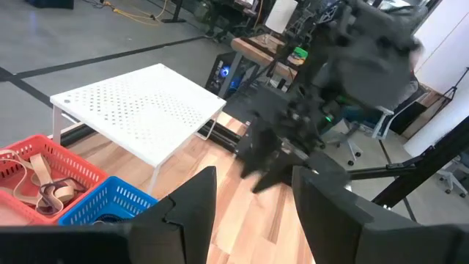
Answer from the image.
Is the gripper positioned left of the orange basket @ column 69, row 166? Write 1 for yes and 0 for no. 0
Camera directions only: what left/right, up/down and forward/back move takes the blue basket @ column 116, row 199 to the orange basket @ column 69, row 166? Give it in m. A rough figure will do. Left 0.08 m, up 0.06 m, back 0.01 m.
